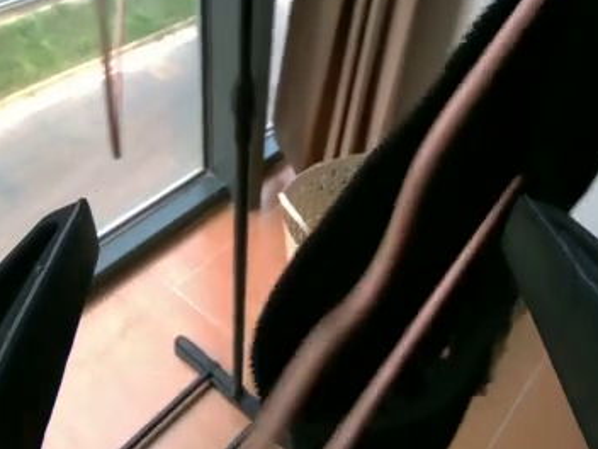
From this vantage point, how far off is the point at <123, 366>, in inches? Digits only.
47.0

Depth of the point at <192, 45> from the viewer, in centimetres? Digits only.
135.7

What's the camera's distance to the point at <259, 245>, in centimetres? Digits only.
150.1

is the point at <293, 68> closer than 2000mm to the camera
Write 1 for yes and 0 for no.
1

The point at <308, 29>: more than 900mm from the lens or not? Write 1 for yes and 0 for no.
1

